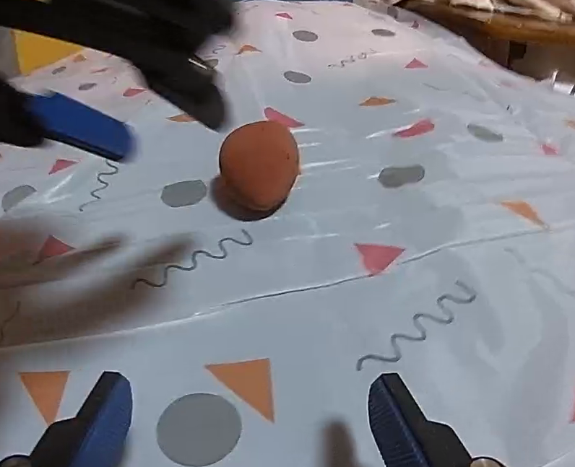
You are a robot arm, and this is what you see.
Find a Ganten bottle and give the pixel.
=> I can't spot any Ganten bottle.
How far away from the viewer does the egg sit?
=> Roughly 0.249 meters.
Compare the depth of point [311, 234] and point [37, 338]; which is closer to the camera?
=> That's point [37, 338].
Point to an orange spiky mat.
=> No orange spiky mat in view, so I can't say.
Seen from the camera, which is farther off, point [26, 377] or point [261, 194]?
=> That's point [261, 194].
